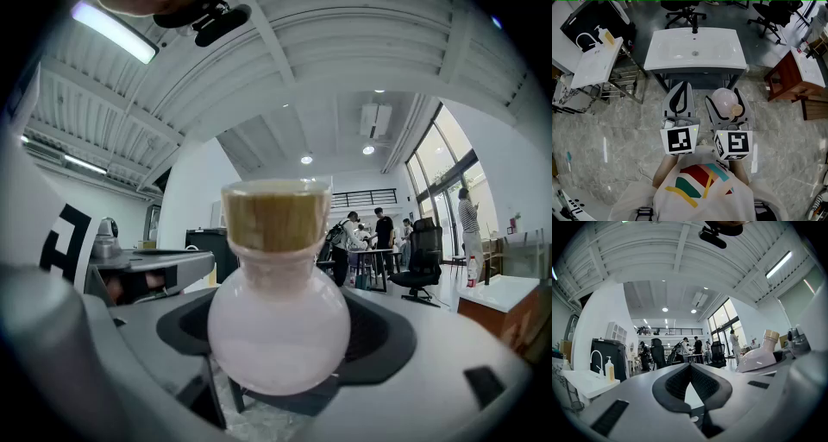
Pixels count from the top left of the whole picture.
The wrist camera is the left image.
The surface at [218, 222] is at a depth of 2732 mm.
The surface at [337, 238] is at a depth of 2318 mm.
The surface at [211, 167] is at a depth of 2705 mm.
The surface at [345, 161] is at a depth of 6299 mm.
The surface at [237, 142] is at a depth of 5719 mm.
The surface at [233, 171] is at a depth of 3539 mm.
